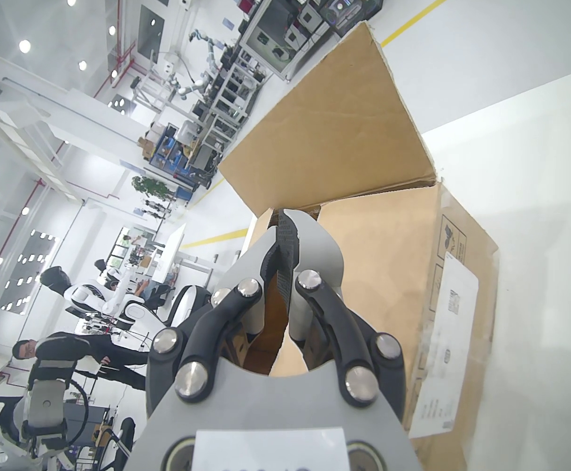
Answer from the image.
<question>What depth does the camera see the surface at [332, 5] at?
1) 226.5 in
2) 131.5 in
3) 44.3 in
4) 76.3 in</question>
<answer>4</answer>
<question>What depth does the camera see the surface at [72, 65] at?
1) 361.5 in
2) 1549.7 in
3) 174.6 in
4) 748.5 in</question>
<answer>3</answer>
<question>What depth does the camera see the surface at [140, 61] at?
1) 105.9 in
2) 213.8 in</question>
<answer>2</answer>
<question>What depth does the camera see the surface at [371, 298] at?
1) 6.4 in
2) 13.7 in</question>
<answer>1</answer>
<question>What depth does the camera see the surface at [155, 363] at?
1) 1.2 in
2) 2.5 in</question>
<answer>2</answer>
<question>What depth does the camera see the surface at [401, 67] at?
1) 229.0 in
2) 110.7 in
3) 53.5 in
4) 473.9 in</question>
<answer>3</answer>
